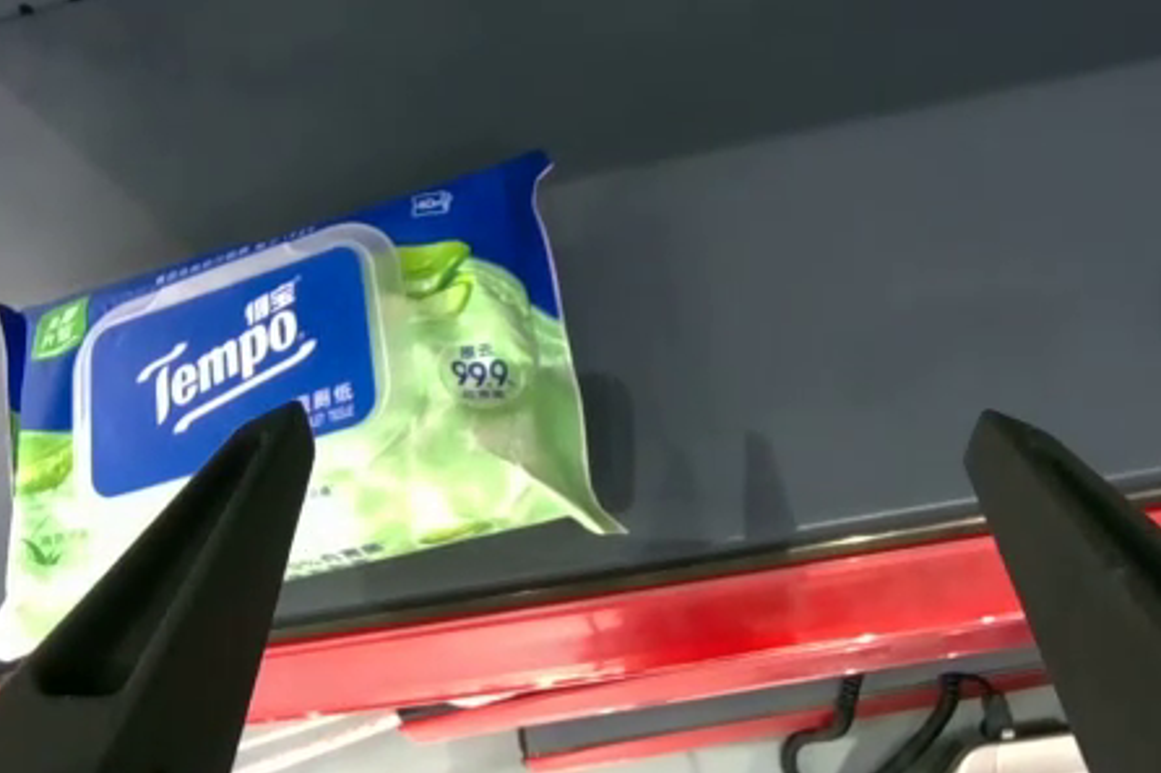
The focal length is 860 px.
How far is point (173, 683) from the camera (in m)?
0.084
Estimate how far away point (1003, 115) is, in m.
0.271
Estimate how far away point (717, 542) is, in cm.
25.4
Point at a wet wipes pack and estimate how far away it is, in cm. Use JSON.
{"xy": [378, 318], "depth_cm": 23.5}
